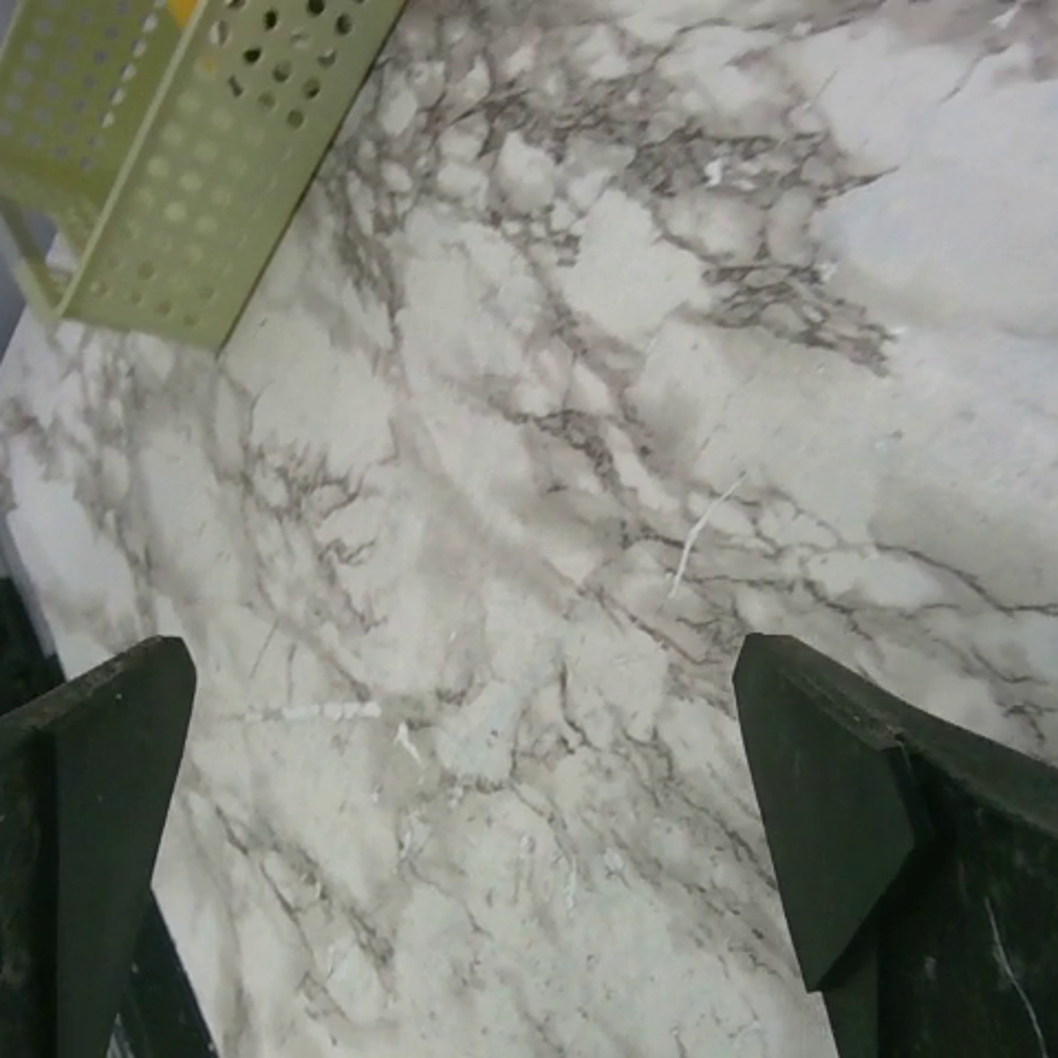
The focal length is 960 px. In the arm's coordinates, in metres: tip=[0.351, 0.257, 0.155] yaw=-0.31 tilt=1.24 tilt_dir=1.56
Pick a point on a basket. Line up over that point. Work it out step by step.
Basket: pixel (155, 122)
Going straight down, the gripper lands at: (827, 699)
Error right in the image ≈ -0.222 m
Error up in the image ≈ 0.240 m
Image right, in the arm's axes = (cos(yaw), sin(yaw)) = (cos(-0.31), sin(-0.31)) = (0.952, -0.305)
Image up, in the arm's axes = (-sin(yaw), cos(yaw)) = (0.305, 0.952)
Move = error right * image right + error up * image up = -0.222 * (0.952, -0.305) + 0.240 * (0.305, 0.952) = (-0.138, 0.296) m
New position = tip + move = (0.351, 0.257) + (-0.138, 0.296) = (0.213, 0.553) m
Length of the move = sqrt((-0.138)^2 + 0.296^2) = 0.327 m
Lined up before the move (within 0.02 m)? 0.327 >= 0.02, so no
